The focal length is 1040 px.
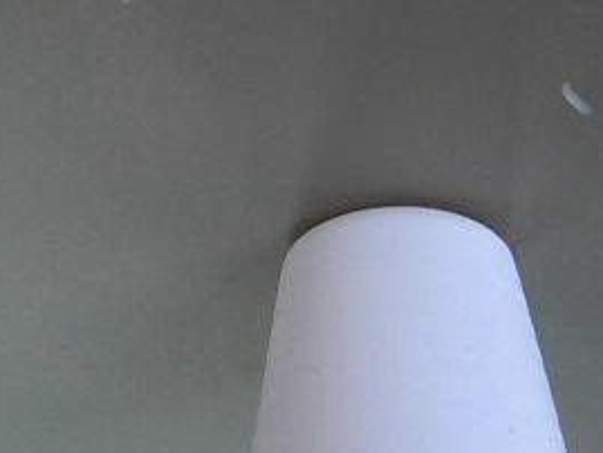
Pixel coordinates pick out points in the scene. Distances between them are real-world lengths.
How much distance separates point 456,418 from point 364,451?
0.020 m

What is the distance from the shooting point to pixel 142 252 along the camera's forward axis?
27.4 cm

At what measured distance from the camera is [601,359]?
331 mm

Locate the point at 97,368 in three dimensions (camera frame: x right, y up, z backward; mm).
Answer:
(-68, -47, -345)

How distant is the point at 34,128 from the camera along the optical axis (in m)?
0.224

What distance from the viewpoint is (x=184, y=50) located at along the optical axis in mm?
202

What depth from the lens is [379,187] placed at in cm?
24.7

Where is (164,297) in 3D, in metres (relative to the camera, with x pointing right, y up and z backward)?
(-0.039, -0.020, -0.298)

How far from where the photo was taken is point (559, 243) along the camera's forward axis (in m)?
0.270

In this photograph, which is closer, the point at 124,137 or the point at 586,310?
the point at 124,137

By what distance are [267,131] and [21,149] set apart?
5.6 cm

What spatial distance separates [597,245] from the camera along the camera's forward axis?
271 millimetres

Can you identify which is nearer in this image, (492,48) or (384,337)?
(492,48)

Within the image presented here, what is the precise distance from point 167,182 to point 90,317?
0.082m

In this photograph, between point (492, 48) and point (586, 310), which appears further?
point (586, 310)

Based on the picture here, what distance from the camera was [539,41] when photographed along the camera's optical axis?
0.201 m

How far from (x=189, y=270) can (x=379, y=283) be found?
2.60 inches

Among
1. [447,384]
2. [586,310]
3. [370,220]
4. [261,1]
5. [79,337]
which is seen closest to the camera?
[261,1]

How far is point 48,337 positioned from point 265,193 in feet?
0.364

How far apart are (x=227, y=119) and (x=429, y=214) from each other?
5.6 cm

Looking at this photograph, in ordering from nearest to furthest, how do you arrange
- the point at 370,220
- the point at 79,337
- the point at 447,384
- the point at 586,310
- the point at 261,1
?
the point at 261,1 → the point at 447,384 → the point at 370,220 → the point at 586,310 → the point at 79,337

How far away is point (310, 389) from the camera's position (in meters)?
0.228

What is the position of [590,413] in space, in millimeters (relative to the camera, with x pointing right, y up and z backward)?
(96, -62, -371)
